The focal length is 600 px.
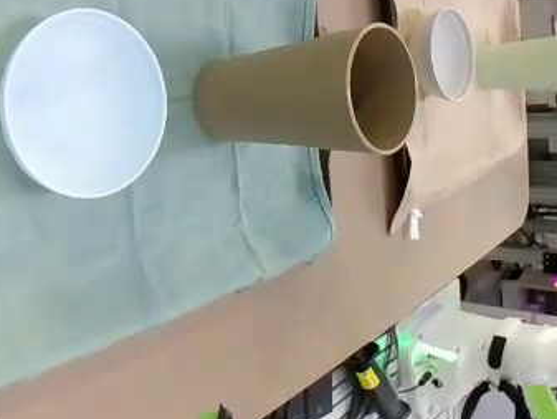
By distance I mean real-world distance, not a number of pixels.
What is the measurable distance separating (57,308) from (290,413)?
1.593ft

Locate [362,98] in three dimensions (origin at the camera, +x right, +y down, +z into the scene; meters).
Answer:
(0.062, -0.082, 0.438)

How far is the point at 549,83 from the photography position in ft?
2.542

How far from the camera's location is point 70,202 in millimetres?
401

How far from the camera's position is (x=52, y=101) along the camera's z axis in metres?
0.353

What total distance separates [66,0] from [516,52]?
25.12 inches

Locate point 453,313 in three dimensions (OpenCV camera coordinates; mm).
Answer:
(319, 193, 1060)

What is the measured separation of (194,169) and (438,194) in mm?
395

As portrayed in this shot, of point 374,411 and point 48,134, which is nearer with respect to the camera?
point 48,134

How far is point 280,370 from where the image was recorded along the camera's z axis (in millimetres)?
585

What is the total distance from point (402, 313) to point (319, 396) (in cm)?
19.3

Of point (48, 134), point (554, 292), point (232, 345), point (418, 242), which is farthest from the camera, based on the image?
point (554, 292)

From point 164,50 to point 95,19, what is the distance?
99 mm

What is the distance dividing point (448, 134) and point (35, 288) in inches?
22.93

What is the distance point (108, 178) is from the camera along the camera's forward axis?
370mm

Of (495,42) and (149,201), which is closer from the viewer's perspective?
(149,201)

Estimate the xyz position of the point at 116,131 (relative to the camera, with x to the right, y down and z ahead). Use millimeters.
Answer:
(-105, -49, 377)

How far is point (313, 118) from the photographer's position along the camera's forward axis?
15.11 inches

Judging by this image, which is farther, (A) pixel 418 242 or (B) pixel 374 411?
(B) pixel 374 411

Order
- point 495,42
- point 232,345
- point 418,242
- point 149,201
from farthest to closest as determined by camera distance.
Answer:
point 495,42 → point 418,242 → point 232,345 → point 149,201

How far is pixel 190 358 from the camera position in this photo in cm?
49.9

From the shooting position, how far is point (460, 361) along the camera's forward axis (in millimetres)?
985

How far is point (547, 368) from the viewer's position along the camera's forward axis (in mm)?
877
